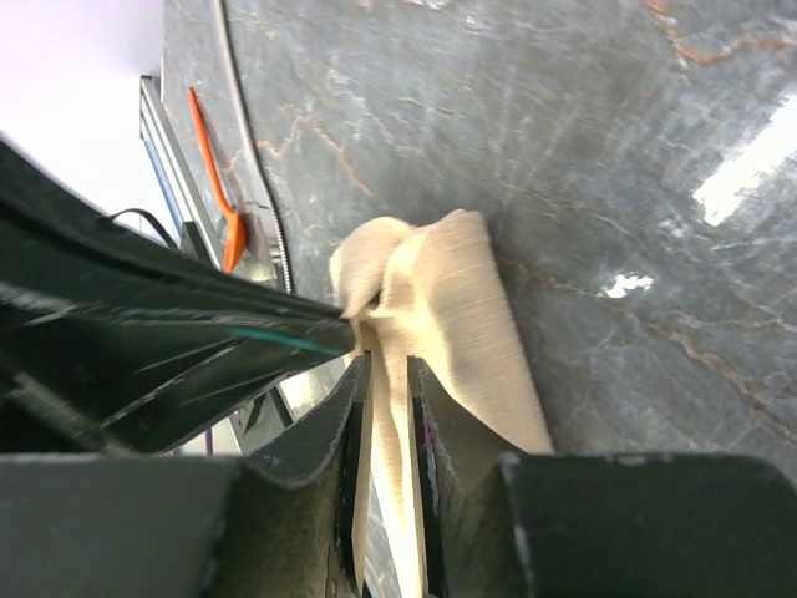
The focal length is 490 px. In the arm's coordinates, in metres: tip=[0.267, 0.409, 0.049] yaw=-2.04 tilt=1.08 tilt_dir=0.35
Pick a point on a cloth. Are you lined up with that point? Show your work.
Cloth: at (419, 292)
Going straight down, the gripper lands at: (480, 344)
Error right in the image ~ -0.001 m
Error up in the image ~ 0.022 m
Image right, in the arm's axes = (cos(yaw), sin(yaw)) = (cos(-2.04), sin(-2.04)) = (-0.452, -0.892)
Image up, in the arm's axes = (-sin(yaw), cos(yaw)) = (0.892, -0.452)
Move = error right * image right + error up * image up = -0.001 * (-0.452, -0.892) + 0.022 * (0.892, -0.452) = (0.020, -0.009) m
Target = tip + move = (0.267, 0.409) + (0.020, -0.009) = (0.287, 0.400) m
Length of the move = sqrt(0.020**2 + (-0.009)**2) = 0.022 m
Lined up (within 0.02 m)? 0.022 >= 0.02, so no
